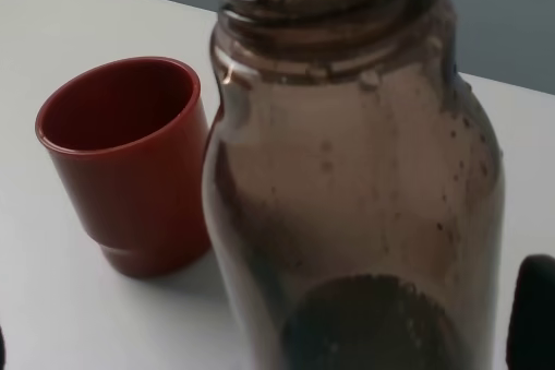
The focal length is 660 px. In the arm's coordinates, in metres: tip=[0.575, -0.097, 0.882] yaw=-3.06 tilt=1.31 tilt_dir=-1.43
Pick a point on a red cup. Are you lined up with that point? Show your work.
Red cup: at (122, 130)
Where the gripper would land if lowered vertically: below the picture
Gap right in the picture ≈ -0.087 m
Gap up in the picture ≈ 0.208 m
Picture right, in the arm's axes = (cos(yaw), sin(yaw)) = (cos(-3.06), sin(-3.06)) = (-0.997, -0.082)
Picture up, in the arm's axes = (-sin(yaw), cos(yaw)) = (0.082, -0.997)
Move = gap right × picture right + gap up × picture up = -0.087 × (-0.997, -0.082) + 0.208 × (0.082, -0.997) = (0.104, -0.200) m
Goal = tip + move = (0.575, -0.097) + (0.104, -0.200) = (0.679, -0.297) m
Distance to move = √(0.104² + (-0.200)²) = 0.225 m
Lined up (within 0.02 m)? 0.225 ≥ 0.02, so no
